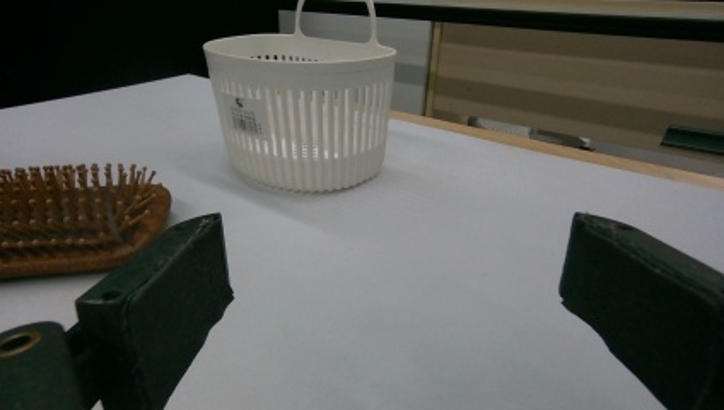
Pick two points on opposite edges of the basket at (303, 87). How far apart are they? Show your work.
Real size ≈ 13.6 cm
Opposite edges: (221, 118), (392, 78)
Size in pixels = √((392 − 221)² + (118 − 78)²) = 176 px
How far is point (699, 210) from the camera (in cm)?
28.4
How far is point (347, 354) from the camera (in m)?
0.166
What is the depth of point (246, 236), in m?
0.242
